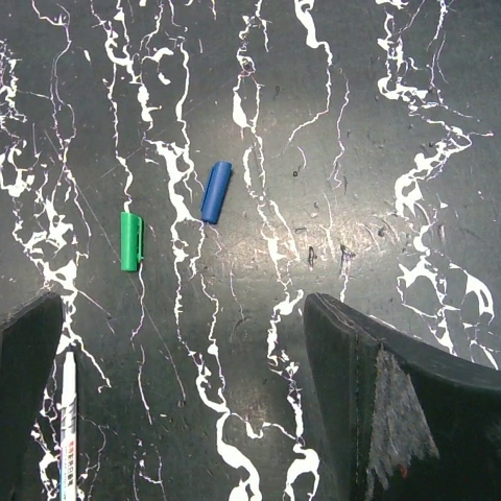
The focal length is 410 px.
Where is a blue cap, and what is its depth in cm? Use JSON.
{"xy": [220, 172], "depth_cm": 27.8}
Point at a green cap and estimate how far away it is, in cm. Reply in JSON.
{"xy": [130, 221], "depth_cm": 28.8}
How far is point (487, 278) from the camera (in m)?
0.247
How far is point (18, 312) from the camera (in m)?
0.117
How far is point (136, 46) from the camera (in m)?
0.313
